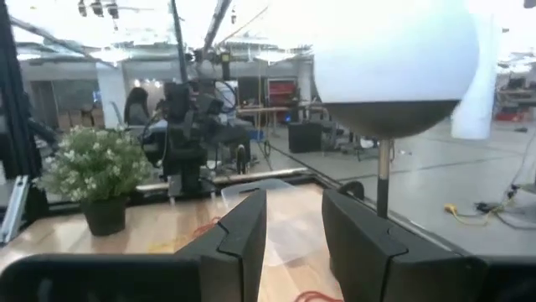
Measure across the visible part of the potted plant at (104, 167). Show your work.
True size ~ 15.0 cm
Edge pixels: (78, 202), (129, 135)
Size in pixels = sqrt((129 - 78)**2 + (202 - 135)**2) = 84 px
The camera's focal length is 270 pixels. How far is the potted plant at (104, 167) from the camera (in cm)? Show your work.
Depth = focal length * true size / size in pixels = 270 * 15.0 / 84 = 48.2 cm
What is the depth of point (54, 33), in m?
3.665
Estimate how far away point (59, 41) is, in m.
3.682
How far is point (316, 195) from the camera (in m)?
0.734
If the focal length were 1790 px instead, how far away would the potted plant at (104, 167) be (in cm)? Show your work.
Depth = focal length * true size / size in pixels = 1790 * 15.0 / 84 = 319.6 cm
